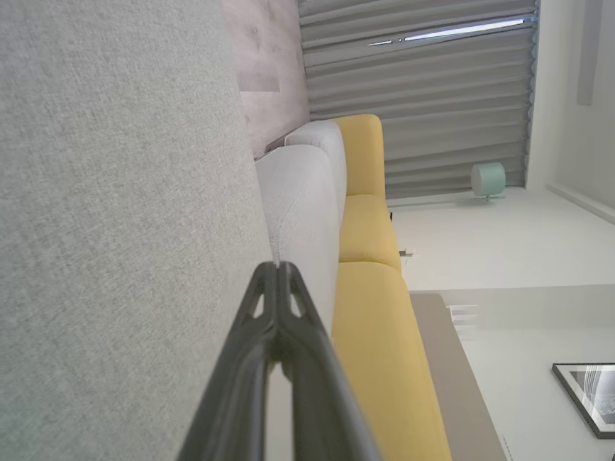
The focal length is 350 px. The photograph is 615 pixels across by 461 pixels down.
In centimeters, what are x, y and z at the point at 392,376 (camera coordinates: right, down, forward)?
(24.9, 43.1, 102.4)

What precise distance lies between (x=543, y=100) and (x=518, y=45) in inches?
21.10

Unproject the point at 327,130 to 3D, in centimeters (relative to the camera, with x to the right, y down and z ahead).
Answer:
(11.4, -60.0, 211.0)

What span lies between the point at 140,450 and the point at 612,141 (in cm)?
356.7

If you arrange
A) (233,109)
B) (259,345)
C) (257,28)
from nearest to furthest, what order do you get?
(259,345) → (233,109) → (257,28)

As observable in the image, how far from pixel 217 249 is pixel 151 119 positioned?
103 millimetres

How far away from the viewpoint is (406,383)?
1.006 metres

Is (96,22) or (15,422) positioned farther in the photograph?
(96,22)

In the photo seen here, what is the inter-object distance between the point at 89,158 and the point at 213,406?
5.15 inches

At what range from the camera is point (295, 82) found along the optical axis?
9.185 feet

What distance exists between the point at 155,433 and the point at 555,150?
4085 mm

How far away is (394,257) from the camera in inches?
73.57

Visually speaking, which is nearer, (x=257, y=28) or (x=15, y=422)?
(x=15, y=422)

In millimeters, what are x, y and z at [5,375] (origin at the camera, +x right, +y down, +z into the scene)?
(-99, 48, 100)

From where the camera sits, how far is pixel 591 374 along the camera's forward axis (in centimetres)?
164.5

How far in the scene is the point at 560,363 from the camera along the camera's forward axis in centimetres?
171.9

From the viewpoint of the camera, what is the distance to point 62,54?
134mm

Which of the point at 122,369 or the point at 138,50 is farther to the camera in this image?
the point at 138,50

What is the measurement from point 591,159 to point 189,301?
367.8cm

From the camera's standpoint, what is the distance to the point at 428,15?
10.437 feet

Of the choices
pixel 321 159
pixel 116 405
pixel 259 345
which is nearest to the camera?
pixel 259 345

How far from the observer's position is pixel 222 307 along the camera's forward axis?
25.5cm

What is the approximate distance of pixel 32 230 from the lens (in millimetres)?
114
